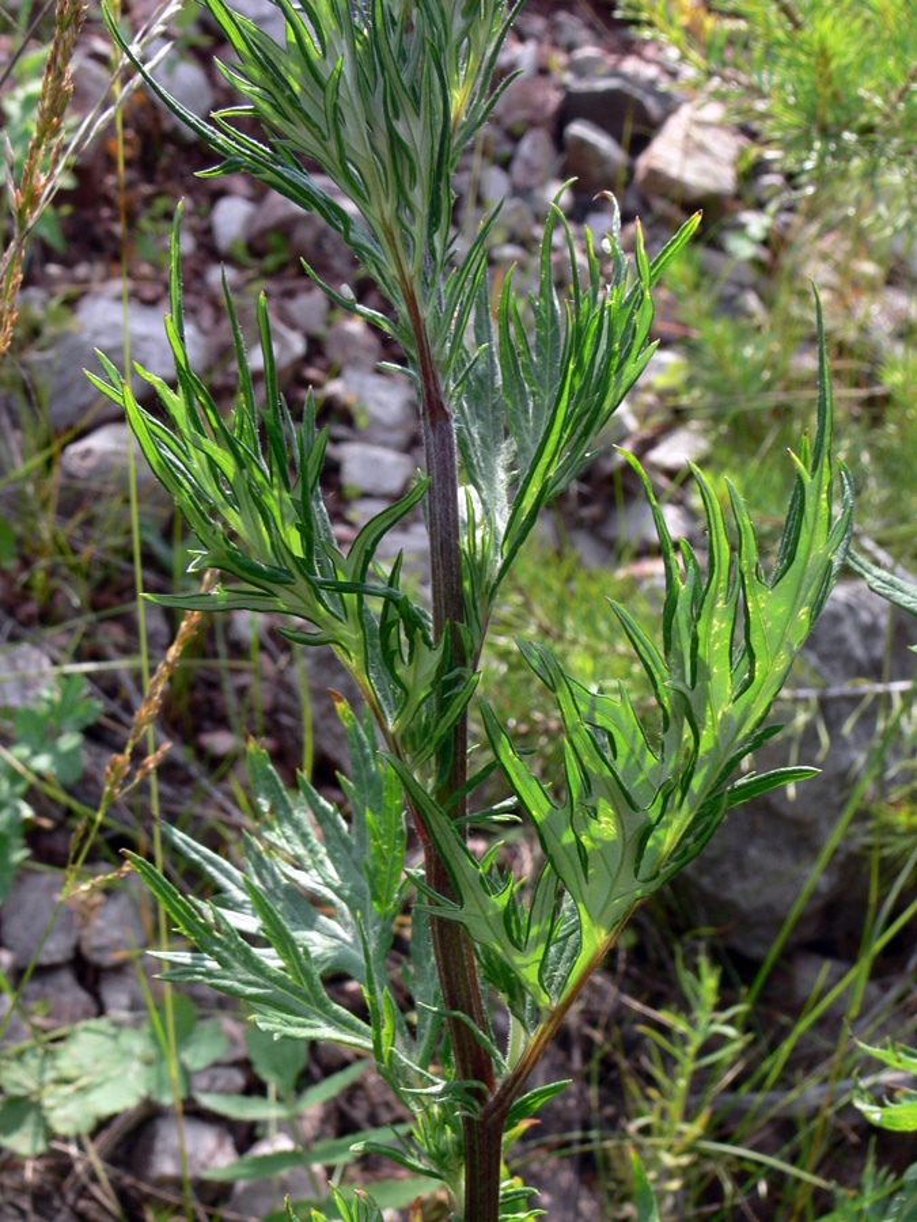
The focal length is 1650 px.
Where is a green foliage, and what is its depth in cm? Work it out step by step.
Location: (663, 762)
Opposite edges: (500, 985), (826, 371)
Size in pixels = √((826 − 500)² + (985 − 371)²) = 695 px
True size ≈ 13.1 cm
Distance = focal length × true size ÷ size in pixels = 1650 × 13.1 ÷ 695 = 31.1 cm
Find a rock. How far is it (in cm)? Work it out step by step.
Location: (109, 341)
Opposite edges: (49, 386), (192, 319)
Size in pixels = √((192 − 49)² + (386 − 319)²) = 158 px
True size ≈ 7.9 cm
Distance = focal length × true size ÷ size in pixels = 1650 × 7.9 ÷ 158 = 82.5 cm
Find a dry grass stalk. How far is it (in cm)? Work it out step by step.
Location: (151, 708)
Opposite edges: (108, 808), (211, 569)
Size in pixels = √((211 − 108)² + (808 − 569)²) = 260 px
True size ≈ 6.9 cm
Distance = focal length × true size ÷ size in pixels = 1650 × 6.9 ÷ 260 = 43.8 cm
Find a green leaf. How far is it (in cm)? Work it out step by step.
Location: (300, 1157)
Opposite edges: (205, 1179), (404, 1130)
Size in pixels = √((404 − 205)² + (1179 − 1130)²) = 205 px
True size ≈ 6.3 cm
Distance = focal length × true size ÷ size in pixels = 1650 × 6.3 ÷ 205 = 50.7 cm
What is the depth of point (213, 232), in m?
0.944
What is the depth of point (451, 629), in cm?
32.7
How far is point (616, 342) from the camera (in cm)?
32.5
